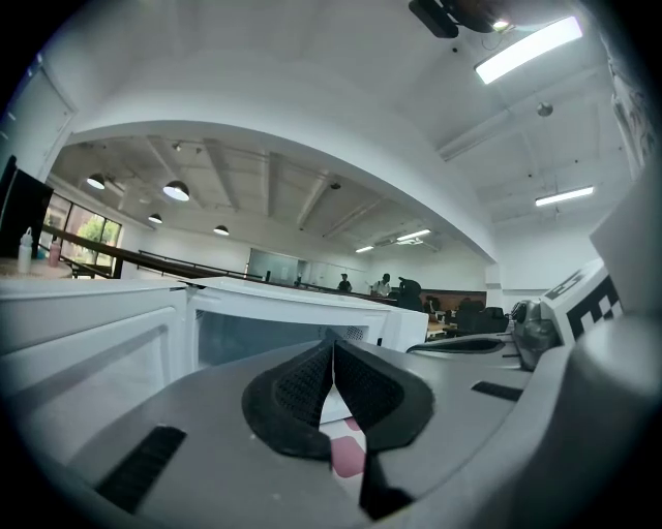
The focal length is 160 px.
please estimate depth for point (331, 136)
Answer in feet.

4.1 feet

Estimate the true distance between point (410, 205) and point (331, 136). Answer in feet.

4.0 feet

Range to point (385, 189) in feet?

5.1 feet

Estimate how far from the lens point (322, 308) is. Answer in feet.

0.8 feet

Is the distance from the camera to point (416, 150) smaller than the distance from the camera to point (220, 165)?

yes

